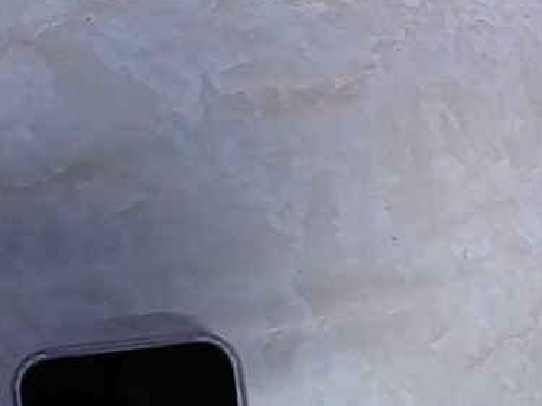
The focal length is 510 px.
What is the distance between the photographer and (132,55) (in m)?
0.186

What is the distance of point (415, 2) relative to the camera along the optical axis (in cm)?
23.9

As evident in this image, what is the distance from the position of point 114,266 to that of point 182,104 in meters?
0.065

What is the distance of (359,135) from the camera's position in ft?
0.684

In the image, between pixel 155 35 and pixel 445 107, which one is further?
pixel 445 107

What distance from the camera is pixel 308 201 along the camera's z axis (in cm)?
19.4

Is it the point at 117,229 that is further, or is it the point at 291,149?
the point at 291,149

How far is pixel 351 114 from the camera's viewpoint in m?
0.210

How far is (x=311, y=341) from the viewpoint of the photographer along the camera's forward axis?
18.3 centimetres

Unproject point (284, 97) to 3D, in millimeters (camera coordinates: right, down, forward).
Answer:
(6, -42, 201)

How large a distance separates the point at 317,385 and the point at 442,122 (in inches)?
5.06

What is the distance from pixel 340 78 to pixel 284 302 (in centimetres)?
9.6

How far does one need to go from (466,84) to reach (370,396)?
0.498 ft

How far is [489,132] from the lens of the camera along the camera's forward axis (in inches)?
9.18

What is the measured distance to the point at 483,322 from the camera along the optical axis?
20.8 cm

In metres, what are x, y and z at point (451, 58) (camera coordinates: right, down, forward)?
(0.091, -0.071, 0.237)

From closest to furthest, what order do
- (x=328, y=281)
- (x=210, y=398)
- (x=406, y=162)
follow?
(x=210, y=398)
(x=328, y=281)
(x=406, y=162)

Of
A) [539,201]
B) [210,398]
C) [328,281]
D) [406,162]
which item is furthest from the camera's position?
[539,201]

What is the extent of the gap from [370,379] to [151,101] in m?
0.134

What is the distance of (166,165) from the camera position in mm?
181

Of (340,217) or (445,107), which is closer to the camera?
(340,217)

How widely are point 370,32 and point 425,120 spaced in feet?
0.154

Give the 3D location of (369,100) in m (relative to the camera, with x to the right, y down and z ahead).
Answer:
(0.043, -0.044, 0.214)
